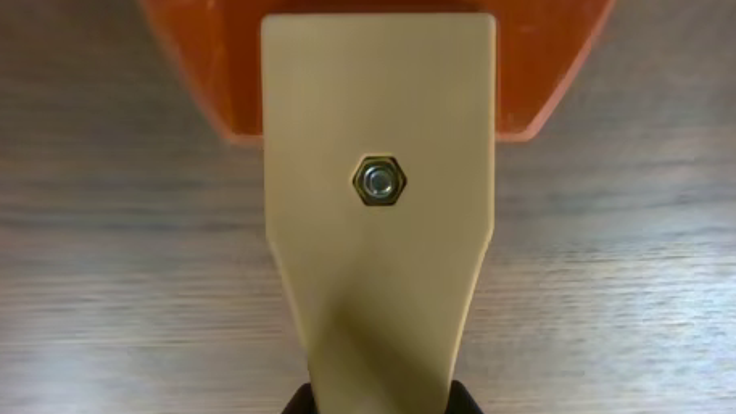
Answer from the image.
- the scraper at pixel [377, 255] depth: 3 in
- the point at [385, 382] / the point at [124, 166] distance: 4 in
- range the scraper at pixel [377, 255] to the point at [727, 385]: 6 in
- closer: the point at [414, 369] or the point at [124, 166]: the point at [414, 369]
